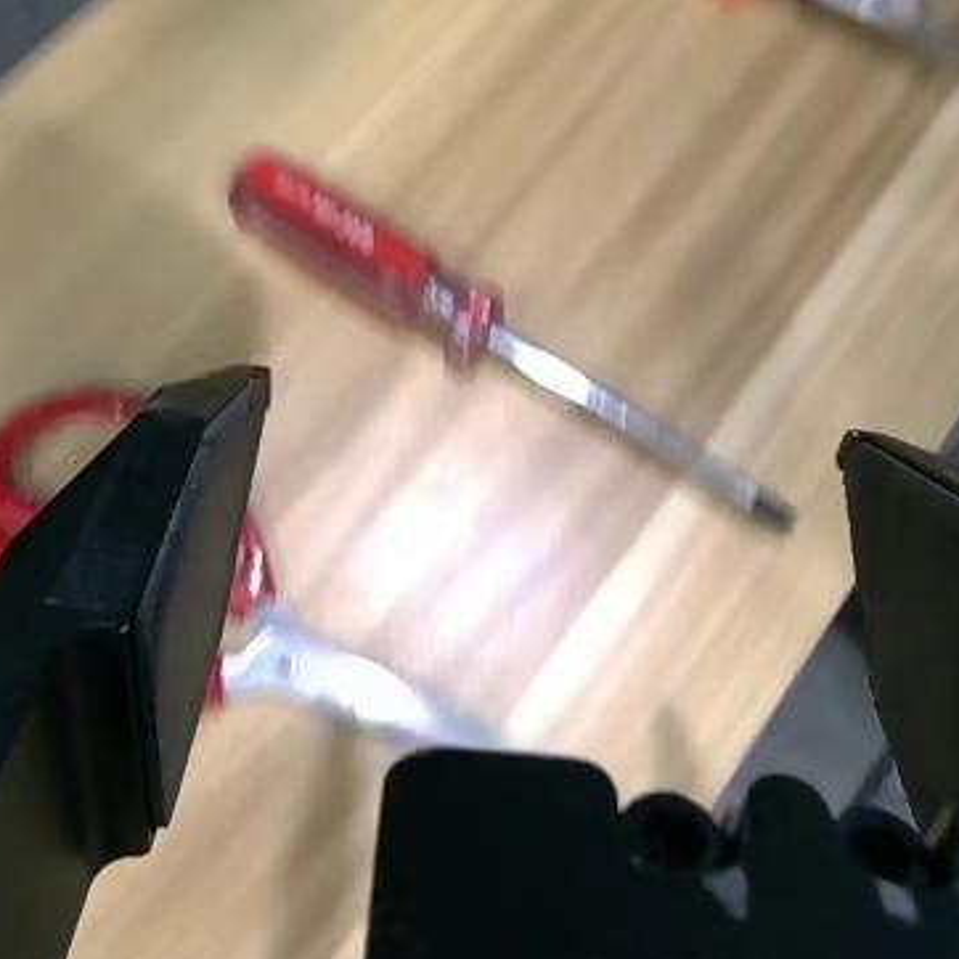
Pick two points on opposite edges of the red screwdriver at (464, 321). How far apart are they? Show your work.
True size ≈ 18.1 cm
Edges: (237, 170), (778, 529)
Size in the image = sqrt((778 - 237)^2 + (529 - 170)^2) = 649 px
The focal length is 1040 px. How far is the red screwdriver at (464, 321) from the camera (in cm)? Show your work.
Distance = focal length * true size / size in the image = 1040 * 18.1 / 649 = 29.0 cm
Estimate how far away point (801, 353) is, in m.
0.297
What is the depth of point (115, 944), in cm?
24.6
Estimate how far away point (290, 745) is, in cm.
26.2
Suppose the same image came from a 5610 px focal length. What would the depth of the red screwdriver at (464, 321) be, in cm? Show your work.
Distance = focal length * true size / size in the image = 5610 * 18.1 / 649 = 156.5 cm
